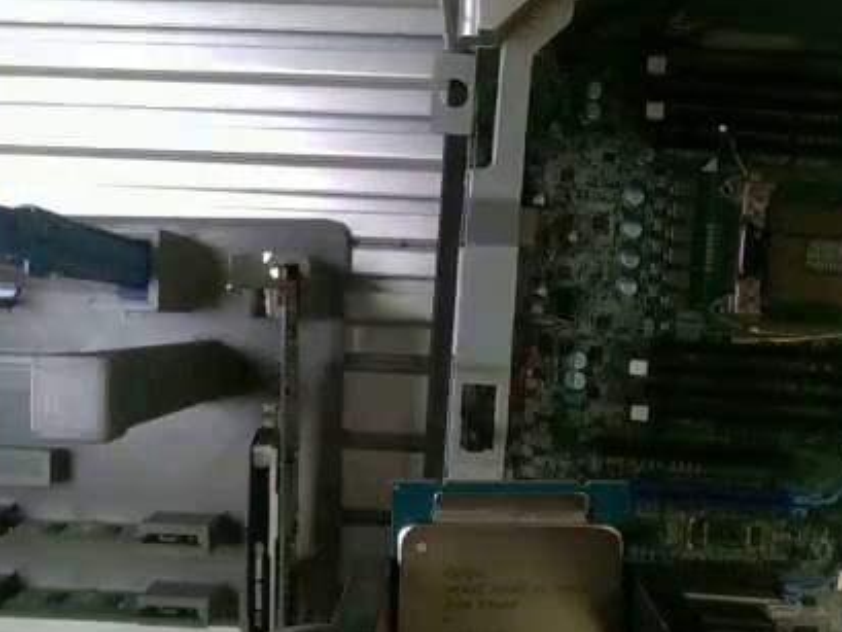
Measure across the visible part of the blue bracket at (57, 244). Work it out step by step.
True span ≈ 2.3 cm
Opposite edges: (49, 277), (64, 217)
Span in pixels = √((64 − 49)² + (277 − 217)²) = 62 px
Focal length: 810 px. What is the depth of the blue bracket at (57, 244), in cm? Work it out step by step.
Depth = focal length × true span ÷ span in pixels = 810 × 2.3 ÷ 62 = 30.0 cm
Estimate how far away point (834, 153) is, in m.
0.37
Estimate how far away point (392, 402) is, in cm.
40.9
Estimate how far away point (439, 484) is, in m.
0.15
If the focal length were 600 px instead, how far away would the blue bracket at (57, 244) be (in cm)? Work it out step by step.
Depth = focal length × true span ÷ span in pixels = 600 × 2.3 ÷ 62 = 22.3 cm
